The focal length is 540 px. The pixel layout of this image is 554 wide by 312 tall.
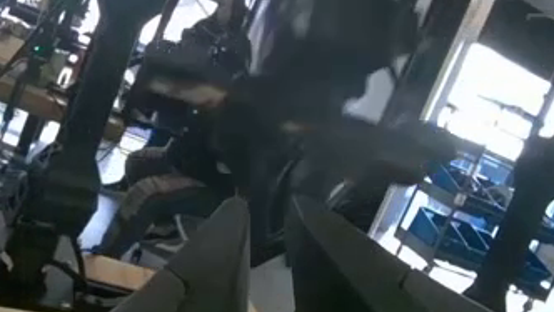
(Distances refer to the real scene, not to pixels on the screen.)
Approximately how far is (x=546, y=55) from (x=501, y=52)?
19.09 inches

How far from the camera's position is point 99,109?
571 mm

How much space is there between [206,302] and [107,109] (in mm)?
543

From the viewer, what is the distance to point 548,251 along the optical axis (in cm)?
506.9

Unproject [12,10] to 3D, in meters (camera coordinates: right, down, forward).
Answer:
(-1.033, -0.565, 1.985)

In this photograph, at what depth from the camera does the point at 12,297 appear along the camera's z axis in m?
0.58

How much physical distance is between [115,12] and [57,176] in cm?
18.6

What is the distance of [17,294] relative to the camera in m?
0.59

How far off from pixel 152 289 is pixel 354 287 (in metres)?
0.03

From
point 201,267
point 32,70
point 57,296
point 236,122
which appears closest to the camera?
point 201,267

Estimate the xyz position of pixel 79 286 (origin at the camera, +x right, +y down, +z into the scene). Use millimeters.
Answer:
(-237, 155, 637)

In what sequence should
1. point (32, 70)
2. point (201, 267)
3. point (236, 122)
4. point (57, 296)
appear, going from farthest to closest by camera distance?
point (32, 70), point (57, 296), point (236, 122), point (201, 267)

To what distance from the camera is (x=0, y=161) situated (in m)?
2.76

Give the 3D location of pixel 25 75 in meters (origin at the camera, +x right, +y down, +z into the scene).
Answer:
(-0.859, -0.272, 1.758)

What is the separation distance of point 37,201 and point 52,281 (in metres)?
0.11

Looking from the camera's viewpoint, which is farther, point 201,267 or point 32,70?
point 32,70

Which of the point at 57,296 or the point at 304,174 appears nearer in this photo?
the point at 304,174

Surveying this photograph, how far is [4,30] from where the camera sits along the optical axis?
1966 mm

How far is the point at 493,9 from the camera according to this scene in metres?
5.10

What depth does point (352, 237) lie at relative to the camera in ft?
0.29

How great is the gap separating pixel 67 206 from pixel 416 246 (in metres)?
5.03

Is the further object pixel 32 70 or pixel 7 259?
pixel 32 70

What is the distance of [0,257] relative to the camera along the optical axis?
603 mm
